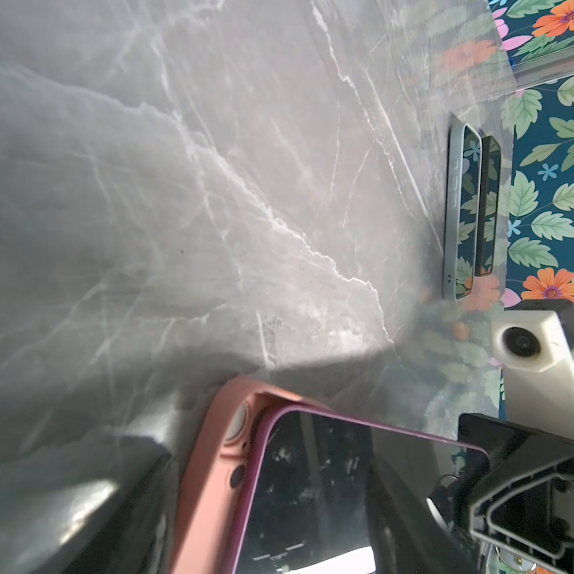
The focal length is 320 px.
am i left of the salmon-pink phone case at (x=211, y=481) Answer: No.
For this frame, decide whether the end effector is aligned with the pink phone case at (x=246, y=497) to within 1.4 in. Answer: Yes.
